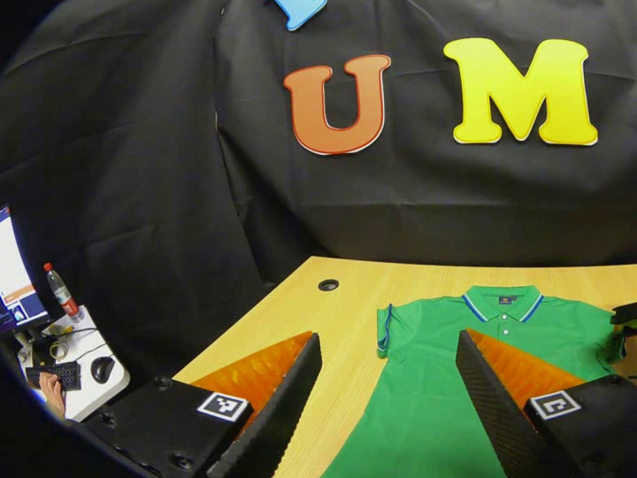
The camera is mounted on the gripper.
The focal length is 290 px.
Question: How far is pixel (547,118) from me, looking through this camera, in cm? No need to be exact.
Answer: 39 cm

Question: What's the depth to pixel (447,25), in cm? No need to be exact.
Answer: 41 cm

Question: Give an estimate of the distance between pixel (447,25) and pixel (383,281). (Unit: cm) No need to be exact.
Answer: 71 cm

Question: Let me know the depth of pixel (381,157). (Unit: cm) No need to be exact.
Answer: 63 cm

Question: how far away is pixel (383,281) from the camera in this shot
(Unit: cm) No need to be exact.
Answer: 65 cm

Question: Estimate how far from the lens pixel (291,300) is. (Unit: cm) No need to be exact.
Answer: 64 cm

Question: Camera distance of pixel (421,294), in cm? No need to be exact.
Answer: 56 cm

Question: Give me the depth of pixel (416,31). (Unit: cm) No need to be exact.
Answer: 46 cm

